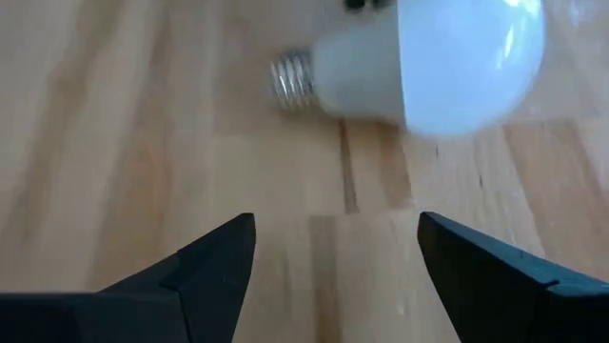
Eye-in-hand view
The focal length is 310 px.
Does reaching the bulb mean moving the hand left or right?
right
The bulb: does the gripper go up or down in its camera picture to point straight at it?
up
